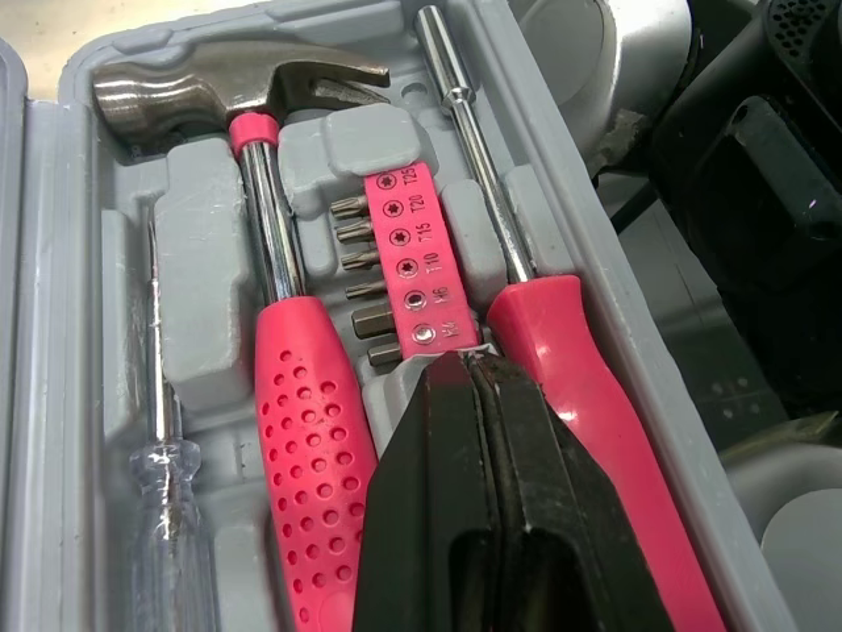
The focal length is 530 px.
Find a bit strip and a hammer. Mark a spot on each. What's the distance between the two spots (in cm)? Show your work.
Bit strip: at (408, 257), depth ~ 11.3 cm
Hammer: at (300, 421), depth ~ 10.0 cm
Offset in the image plane ~ 3.9 cm
Depth offset = 11.3 - 10.0 = 1.3 cm
Distance = sqrt(offset in the image plane**2 + depth offset**2) = sqrt(3.9**2 + 1.3**2) = 4.1 cm
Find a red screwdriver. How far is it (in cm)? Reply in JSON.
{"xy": [579, 381], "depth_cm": 9.7}
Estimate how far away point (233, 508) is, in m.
0.10
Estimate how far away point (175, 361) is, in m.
0.11
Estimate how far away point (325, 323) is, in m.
0.11
